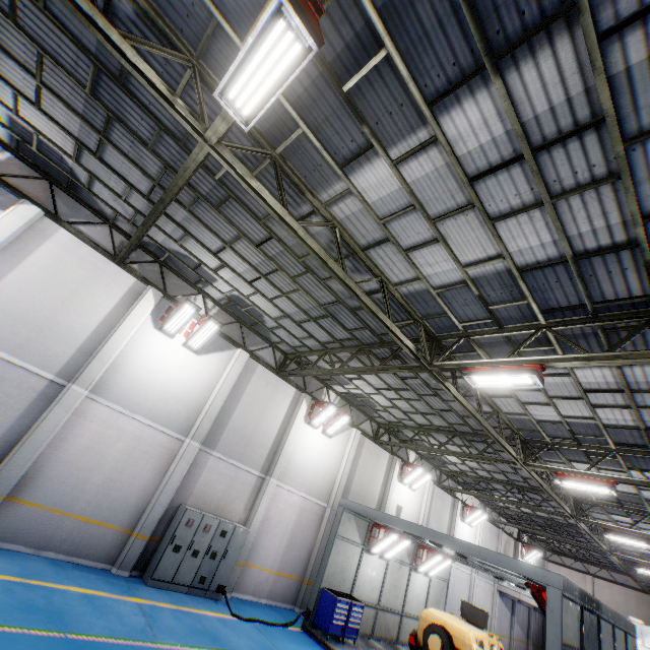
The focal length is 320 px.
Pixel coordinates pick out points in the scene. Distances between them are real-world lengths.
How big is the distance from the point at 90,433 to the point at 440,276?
11114 mm

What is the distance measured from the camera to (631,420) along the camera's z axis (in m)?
9.79

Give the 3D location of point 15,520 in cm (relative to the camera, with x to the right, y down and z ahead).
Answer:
(-823, 520, 865)

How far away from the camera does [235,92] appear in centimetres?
429

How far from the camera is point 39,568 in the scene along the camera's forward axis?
822 centimetres

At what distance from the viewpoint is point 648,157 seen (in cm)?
451

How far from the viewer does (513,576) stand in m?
11.4

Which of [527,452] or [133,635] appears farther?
[527,452]

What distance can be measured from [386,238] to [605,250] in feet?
13.0

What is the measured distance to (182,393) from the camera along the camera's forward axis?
1191cm

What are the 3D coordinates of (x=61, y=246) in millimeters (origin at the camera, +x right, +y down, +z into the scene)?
(-8198, -2448, 10109)

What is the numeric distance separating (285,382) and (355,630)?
9733 mm

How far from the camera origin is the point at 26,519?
879 cm

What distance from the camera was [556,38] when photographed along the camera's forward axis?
389 cm

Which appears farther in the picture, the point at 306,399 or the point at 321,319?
the point at 306,399

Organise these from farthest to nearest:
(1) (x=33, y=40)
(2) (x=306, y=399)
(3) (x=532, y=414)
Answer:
(2) (x=306, y=399)
(3) (x=532, y=414)
(1) (x=33, y=40)

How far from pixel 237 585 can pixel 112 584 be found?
16.2ft

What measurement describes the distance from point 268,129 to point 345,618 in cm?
1568

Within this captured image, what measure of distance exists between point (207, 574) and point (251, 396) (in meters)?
6.14

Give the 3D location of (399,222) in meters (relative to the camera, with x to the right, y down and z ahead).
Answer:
(1.59, -2.17, 6.91)

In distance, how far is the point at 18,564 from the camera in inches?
315

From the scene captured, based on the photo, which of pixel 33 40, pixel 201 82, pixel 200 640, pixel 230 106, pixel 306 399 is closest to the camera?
pixel 230 106

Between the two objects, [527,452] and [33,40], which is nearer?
[33,40]
